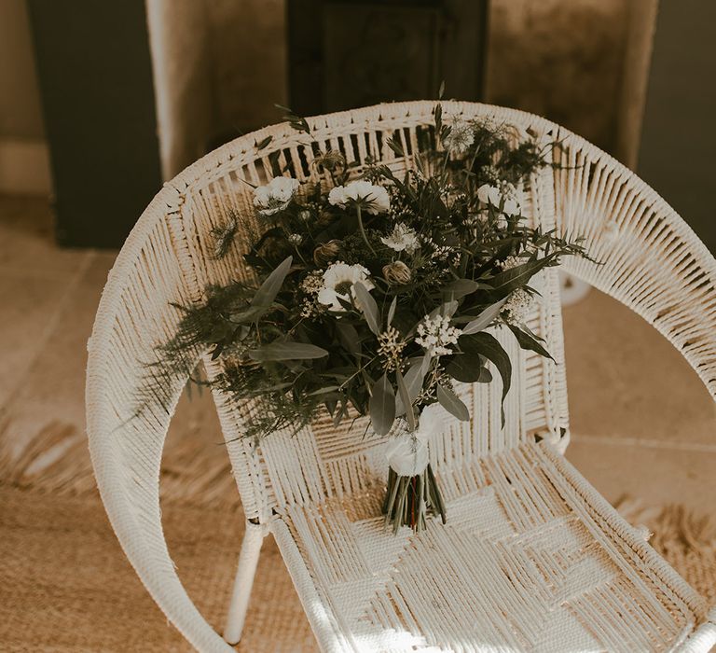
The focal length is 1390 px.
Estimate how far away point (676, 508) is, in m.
1.792
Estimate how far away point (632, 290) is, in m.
1.475
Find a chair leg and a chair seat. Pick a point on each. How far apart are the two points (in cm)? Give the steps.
Chair leg: at (243, 581), depth: about 148.4 cm
Chair seat: at (489, 565), depth: about 136.7 cm
Difference in the image plane: about 25.4 cm
Depth difference = 148.4 - 136.7 = 11.7 cm
Straight-line distance = sqrt(difference in the image plane^2 + depth difference^2) = sqrt(25.4^2 + 11.7^2) = 28.0 cm
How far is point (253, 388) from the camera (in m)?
1.279
